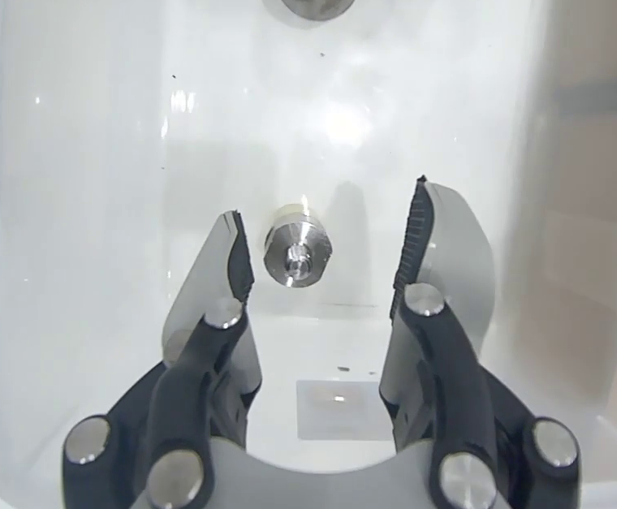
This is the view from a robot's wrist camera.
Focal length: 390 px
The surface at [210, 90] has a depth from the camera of 16.2 cm.
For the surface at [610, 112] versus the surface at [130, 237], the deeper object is the surface at [130, 237].
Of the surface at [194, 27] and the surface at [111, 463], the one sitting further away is the surface at [194, 27].
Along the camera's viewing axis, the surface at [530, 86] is 16.4 cm out.
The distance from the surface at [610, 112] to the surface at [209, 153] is 16.1 cm.
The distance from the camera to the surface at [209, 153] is 17.0 cm.
